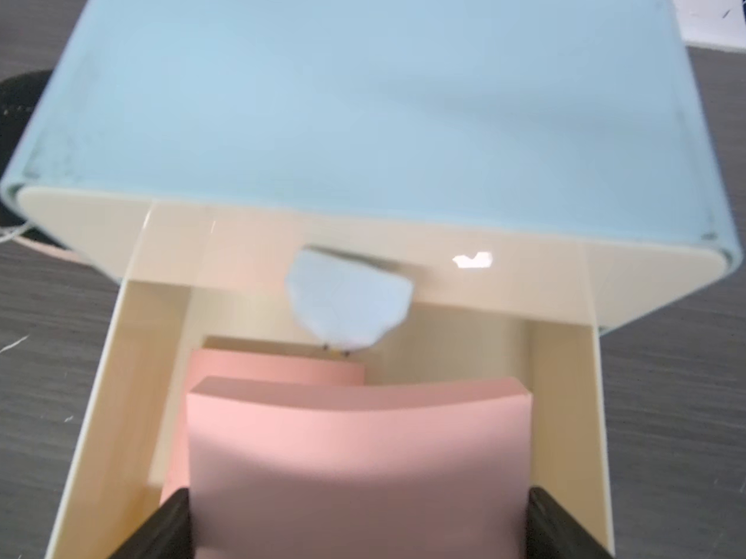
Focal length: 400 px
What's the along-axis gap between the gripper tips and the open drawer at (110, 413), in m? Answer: The gripper's remaining advance to be level with the open drawer at (110, 413) is 0.036 m.
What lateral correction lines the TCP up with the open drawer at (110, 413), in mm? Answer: Seen from the wrist camera, the open drawer at (110, 413) is offset from the fingertips by 87 mm left.
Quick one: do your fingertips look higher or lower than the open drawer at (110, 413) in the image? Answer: In the image, the fingertips appear lower than the open drawer at (110, 413).
